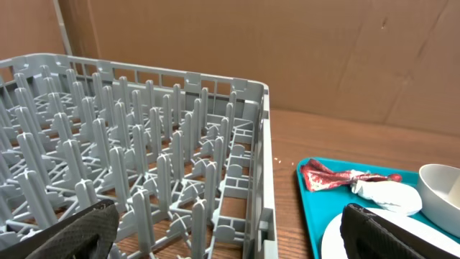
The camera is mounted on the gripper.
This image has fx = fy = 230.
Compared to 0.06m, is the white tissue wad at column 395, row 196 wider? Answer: No.
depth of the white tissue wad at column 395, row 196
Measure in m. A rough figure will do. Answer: 0.32m.
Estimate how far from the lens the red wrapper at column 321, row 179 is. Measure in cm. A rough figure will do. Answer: 36cm.
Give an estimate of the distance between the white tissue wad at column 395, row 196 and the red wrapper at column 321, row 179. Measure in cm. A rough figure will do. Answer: 10cm.
